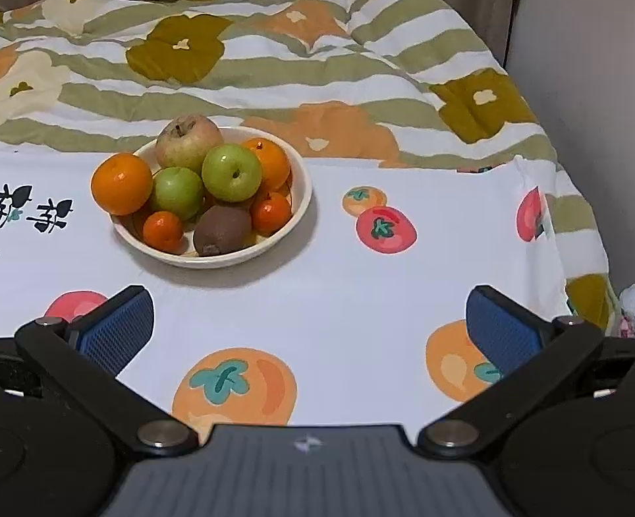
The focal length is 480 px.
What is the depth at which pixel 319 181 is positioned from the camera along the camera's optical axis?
1.725 feet

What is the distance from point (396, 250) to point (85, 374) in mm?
407

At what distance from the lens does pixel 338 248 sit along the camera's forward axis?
46.4 cm

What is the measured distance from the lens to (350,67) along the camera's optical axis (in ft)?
3.114

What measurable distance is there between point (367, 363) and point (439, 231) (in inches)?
6.57

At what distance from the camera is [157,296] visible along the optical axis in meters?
0.417

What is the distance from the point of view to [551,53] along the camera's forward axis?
3.764 feet

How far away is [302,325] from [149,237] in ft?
0.507

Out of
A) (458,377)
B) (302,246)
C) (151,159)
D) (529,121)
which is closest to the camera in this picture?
(458,377)

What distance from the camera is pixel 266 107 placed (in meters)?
0.917

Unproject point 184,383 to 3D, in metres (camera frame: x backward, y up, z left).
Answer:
(-0.365, -0.099, 0.101)

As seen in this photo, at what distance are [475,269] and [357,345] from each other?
0.462 feet

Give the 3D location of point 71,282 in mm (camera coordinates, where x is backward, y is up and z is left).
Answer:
(-418, -29, 227)

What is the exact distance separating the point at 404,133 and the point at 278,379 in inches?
23.88

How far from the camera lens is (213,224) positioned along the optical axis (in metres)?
0.420

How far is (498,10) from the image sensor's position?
1.326m

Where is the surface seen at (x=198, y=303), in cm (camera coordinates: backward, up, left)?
(-41.5, -4.0, 10.1)

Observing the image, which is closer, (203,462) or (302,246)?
(203,462)

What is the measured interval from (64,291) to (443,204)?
0.389 metres

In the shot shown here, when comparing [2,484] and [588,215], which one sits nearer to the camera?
[2,484]

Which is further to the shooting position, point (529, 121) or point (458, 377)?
point (529, 121)

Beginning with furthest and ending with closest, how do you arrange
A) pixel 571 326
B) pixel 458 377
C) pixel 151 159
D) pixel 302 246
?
pixel 151 159, pixel 302 246, pixel 458 377, pixel 571 326

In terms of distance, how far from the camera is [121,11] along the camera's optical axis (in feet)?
3.725
